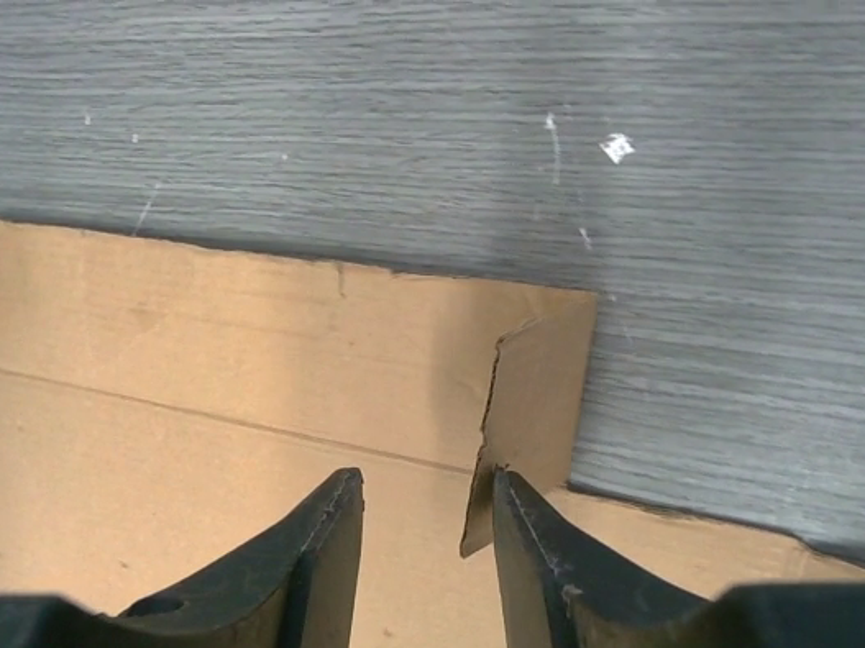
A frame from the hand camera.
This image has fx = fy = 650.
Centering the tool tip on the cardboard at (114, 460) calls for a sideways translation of 120 millimetres to the left.
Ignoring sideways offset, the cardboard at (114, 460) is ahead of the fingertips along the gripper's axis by 59 millimetres.
